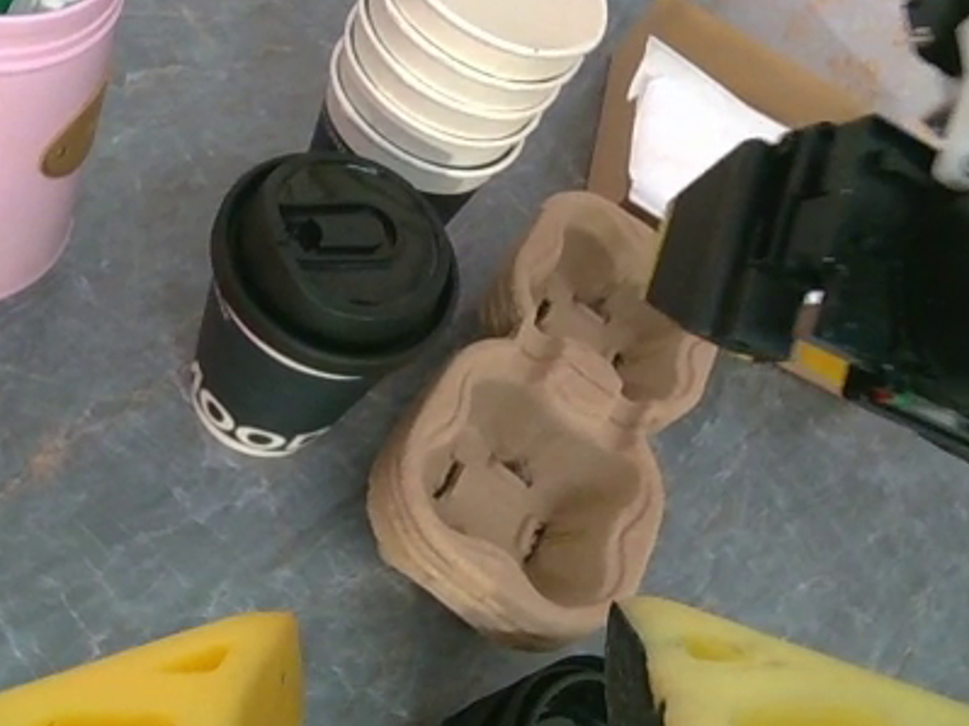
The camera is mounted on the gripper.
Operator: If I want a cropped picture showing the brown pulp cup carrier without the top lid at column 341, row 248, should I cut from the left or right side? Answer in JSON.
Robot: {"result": "left"}
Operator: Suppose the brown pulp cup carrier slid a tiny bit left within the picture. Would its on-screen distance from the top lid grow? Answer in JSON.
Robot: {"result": "no"}
